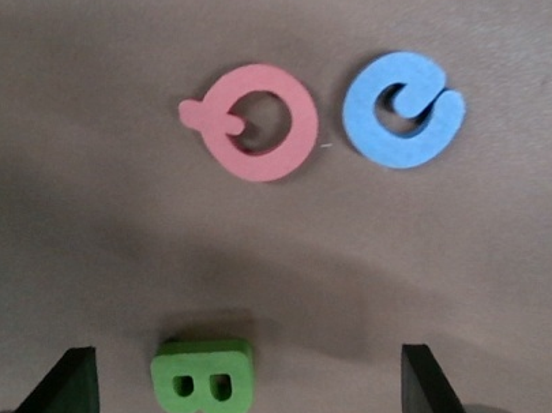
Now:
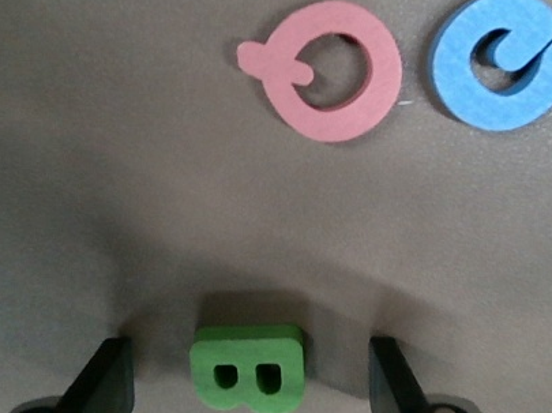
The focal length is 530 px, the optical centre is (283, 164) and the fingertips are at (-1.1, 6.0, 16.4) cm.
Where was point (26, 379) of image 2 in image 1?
[12, 393]
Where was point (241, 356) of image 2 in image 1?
[196, 368]
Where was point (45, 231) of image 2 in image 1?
[25, 262]
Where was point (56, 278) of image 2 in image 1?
[36, 304]
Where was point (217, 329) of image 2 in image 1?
[174, 344]
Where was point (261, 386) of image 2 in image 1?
[214, 394]
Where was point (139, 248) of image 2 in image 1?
[106, 276]
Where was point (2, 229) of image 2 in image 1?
out of view
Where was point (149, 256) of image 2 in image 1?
[115, 283]
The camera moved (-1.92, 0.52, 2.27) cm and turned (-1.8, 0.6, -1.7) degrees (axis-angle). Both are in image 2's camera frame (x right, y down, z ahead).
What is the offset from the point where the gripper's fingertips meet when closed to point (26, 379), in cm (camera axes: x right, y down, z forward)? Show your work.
Same point in image 1: (12, 393)
Lens distortion: small
With the camera's turn undone = (12, 393) rotated by (1.8, -0.6, 1.7) degrees = (2, 367)
Shift in x = 2 - 26 = -24 px
Pixels from centre = 2 - 283 = -281 px
Depth = (focal length * move right - pixels from centre * move ahead) / shift = (530 * (-1.92) - (-281) * 2.27) / (-24) = (-1017.6 - (-637.87)) / (-24) = -379.73 / (-24) = 15.8 cm
Right of the camera = (x - centre x) * depth / focal length = (26 - 283) * 15.8 / 530 = -7.7 cm
Down from the camera = (y - centre y) * depth / focal length = (379 - 164) * 15.8 / 530 = 6.4 cm
Offset = (right, down, depth) - fingertips = (-7.7, 6.4, 15.8) - (-1.1, 6.0, 16.4) = (-6.6, 0.4, -0.6) cm
Is that point where the fingertips would close? no
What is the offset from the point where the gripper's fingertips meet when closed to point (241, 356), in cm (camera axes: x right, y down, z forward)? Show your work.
Same point in image 1: (196, 368)
Lens distortion: small
With the camera's turn undone = (196, 368) rotated by (1.8, -0.6, 1.7) degrees = (186, 347)
Shift in x = 186 - 241 = -55 px
Pixels from centre = 186 - 283 = -97 px
Depth = (focal length * move right - pixels from centre * move ahead) / shift = (530 * (-1.92) - (-97) * 2.27) / (-55) = (-1017.6 - (-220.19)) / (-55) = -797.41 / (-55) = 14.5 cm
Right of the camera = (x - centre x) * depth / focal length = (241 - 283) * 14.5 / 530 = -1.1 cm
Down from the camera = (y - centre y) * depth / focal length = (356 - 164) * 14.5 / 530 = 5.3 cm
Offset = (right, down, depth) - fingertips = (-1.1, 5.3, 14.5) - (-1.1, 6.0, 16.4) = (0.0, -0.7, -1.9) cm
Is that point where the fingertips would close? yes
